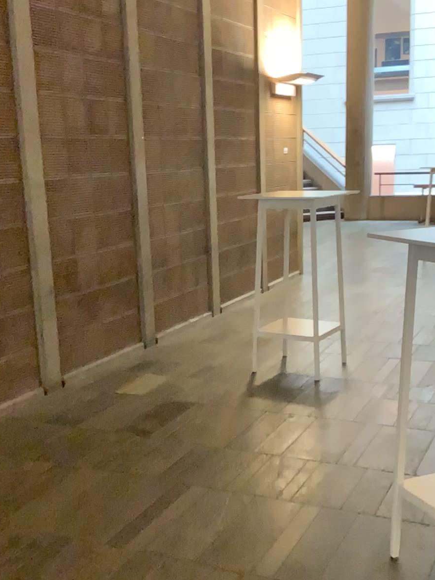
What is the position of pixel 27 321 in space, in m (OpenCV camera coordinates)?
(-1.15, 0.19, 4.74)

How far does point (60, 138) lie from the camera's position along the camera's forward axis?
499 centimetres

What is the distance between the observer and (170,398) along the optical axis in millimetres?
4644

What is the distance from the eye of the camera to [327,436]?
4.05 metres

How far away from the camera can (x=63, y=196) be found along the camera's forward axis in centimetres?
500

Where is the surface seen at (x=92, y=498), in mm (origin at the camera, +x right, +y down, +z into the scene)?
(-541, 905, 3379)

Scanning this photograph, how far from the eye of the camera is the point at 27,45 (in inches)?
186

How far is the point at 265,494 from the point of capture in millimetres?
3367

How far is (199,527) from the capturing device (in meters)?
3.08

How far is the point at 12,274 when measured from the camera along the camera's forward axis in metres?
4.63

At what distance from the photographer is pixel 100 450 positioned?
12.9 feet

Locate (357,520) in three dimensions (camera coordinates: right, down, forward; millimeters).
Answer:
(563, 926, 3107)
